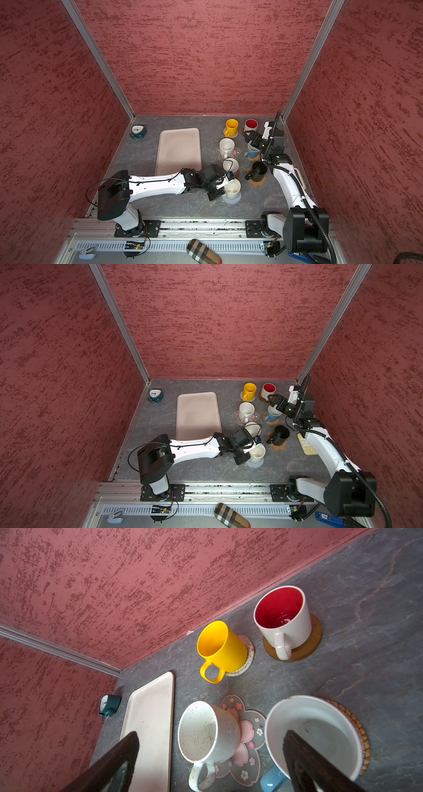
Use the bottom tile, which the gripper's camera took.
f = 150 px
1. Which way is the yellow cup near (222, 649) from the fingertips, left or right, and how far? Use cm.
Around 2.9 centimeters right.
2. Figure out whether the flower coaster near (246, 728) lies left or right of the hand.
Going by the photo, right.
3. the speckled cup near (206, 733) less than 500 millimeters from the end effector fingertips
Yes
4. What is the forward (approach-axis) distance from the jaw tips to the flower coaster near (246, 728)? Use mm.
140 millimeters or so.
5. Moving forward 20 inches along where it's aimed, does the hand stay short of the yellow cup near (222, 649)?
No
